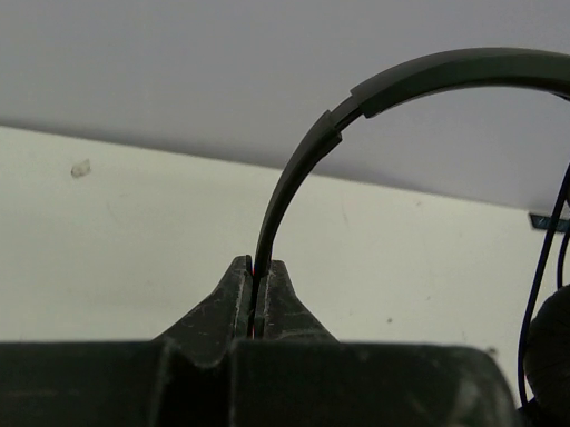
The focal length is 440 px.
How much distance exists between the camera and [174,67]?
507 millimetres

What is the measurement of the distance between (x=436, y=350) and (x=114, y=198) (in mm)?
603

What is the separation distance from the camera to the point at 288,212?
638 millimetres

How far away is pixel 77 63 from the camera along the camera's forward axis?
50.5 cm

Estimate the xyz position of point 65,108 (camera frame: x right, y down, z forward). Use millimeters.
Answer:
(-291, -139, 572)

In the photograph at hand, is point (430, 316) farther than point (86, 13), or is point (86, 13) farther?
point (430, 316)

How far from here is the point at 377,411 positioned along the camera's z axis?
3.1 centimetres

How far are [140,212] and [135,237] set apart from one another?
3.7 cm

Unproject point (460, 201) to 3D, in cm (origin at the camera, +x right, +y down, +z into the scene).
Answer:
(28.9, -1.9, 72.3)

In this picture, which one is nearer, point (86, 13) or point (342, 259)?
point (86, 13)

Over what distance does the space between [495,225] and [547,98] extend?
0.245 m

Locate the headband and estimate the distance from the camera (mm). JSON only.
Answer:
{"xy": [431, 70], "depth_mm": 103}

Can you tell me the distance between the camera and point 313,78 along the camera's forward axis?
1.696 ft

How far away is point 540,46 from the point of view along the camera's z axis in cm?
46.7

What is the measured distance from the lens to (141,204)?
0.591m

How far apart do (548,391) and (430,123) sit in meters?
0.468

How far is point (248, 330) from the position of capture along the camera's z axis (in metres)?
0.089

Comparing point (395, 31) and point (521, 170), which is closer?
point (395, 31)
